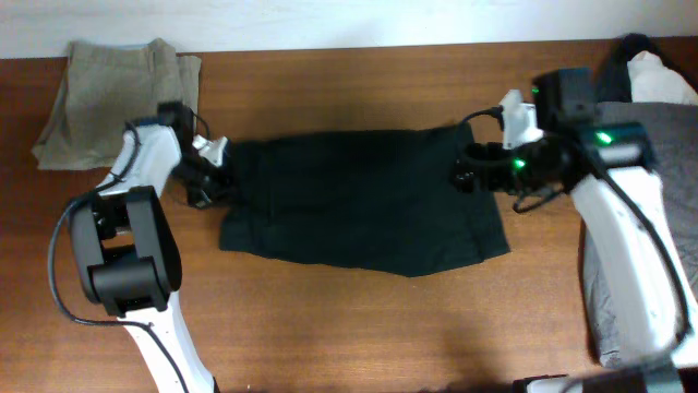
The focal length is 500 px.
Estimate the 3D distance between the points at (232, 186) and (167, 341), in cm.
31.3
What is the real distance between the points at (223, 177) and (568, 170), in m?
0.567
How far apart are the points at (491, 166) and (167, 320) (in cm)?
43.8
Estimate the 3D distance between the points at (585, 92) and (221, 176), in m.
0.576
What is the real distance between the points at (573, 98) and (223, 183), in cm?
56.3
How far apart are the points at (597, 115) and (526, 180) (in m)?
0.114
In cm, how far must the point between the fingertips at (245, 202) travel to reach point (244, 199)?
1.1
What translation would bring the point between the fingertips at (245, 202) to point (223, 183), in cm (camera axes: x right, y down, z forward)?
-1.9, -3.3, -9.6
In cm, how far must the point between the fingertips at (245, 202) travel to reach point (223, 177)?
10.4
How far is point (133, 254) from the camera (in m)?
0.546
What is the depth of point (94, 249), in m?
0.530
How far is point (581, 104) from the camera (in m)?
0.539
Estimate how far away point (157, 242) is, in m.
0.534
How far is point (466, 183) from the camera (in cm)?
65.7
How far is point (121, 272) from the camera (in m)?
0.537
